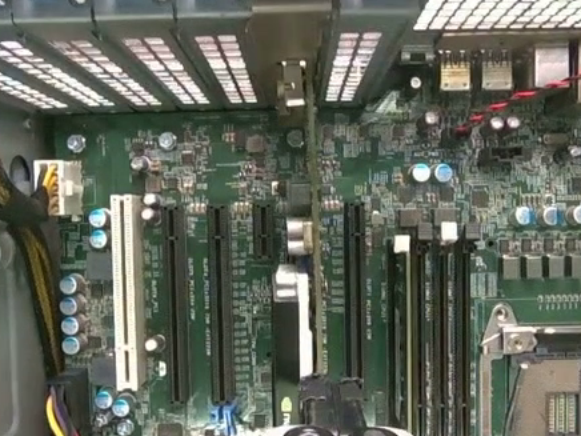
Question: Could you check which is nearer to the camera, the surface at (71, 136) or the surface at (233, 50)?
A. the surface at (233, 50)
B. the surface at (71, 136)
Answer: A

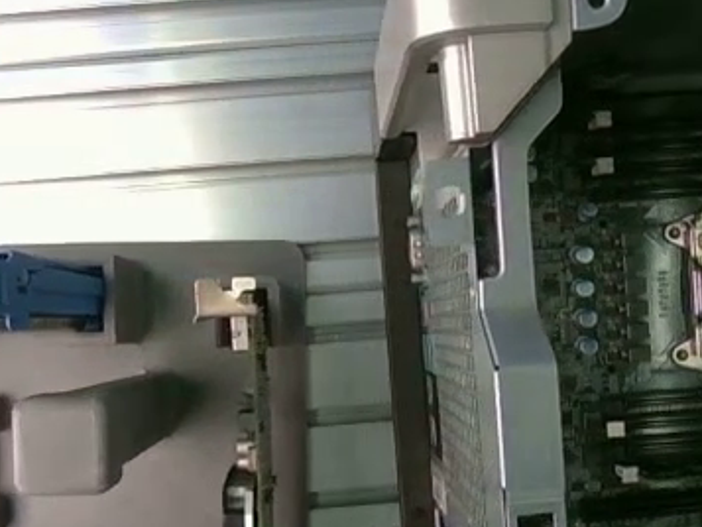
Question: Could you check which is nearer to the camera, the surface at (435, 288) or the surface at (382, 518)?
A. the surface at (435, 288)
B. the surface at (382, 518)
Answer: A

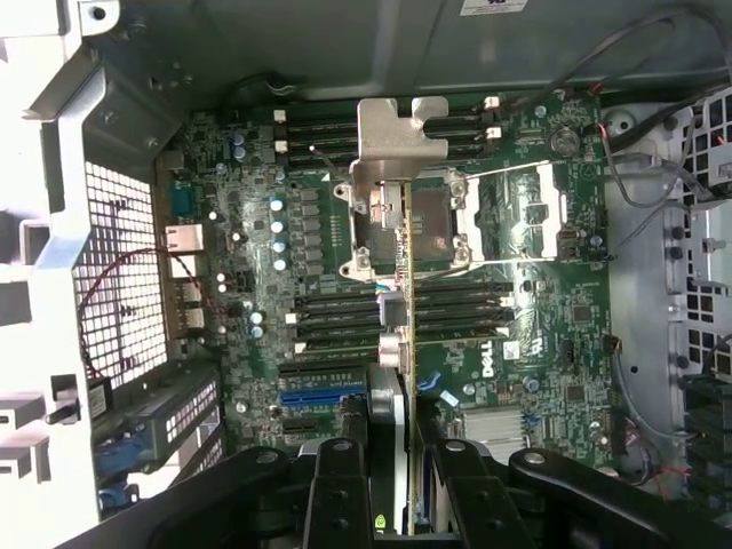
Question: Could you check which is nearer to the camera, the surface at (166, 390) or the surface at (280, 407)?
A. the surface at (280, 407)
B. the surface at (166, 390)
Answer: B

